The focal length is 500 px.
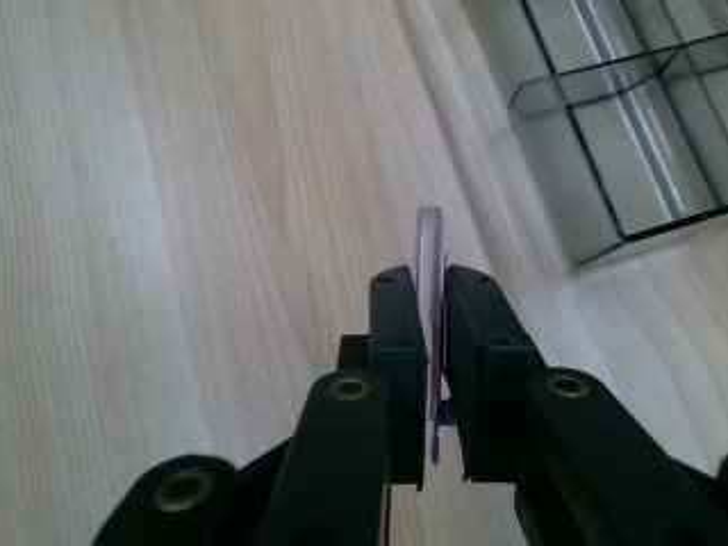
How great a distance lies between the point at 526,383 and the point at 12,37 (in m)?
0.215

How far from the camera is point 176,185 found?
174 mm

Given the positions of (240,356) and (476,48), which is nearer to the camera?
(240,356)

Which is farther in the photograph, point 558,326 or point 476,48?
point 476,48

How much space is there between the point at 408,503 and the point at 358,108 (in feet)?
0.450

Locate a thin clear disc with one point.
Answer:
(426, 242)

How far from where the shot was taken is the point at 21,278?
0.166 metres

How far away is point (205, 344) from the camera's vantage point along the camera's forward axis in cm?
16.3

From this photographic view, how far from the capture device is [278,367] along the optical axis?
0.531ft

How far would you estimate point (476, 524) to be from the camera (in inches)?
6.01

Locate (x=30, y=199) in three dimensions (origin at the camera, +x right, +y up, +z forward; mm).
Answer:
(-112, 25, 172)

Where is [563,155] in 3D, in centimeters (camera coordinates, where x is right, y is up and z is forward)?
(7.5, 4.4, 18.1)

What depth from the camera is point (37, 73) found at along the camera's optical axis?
182 millimetres

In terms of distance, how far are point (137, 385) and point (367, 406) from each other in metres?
0.120

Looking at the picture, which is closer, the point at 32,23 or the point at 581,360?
the point at 581,360

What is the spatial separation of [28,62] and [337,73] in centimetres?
11.1

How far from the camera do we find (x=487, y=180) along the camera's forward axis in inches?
7.00

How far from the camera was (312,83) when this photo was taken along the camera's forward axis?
0.606 ft
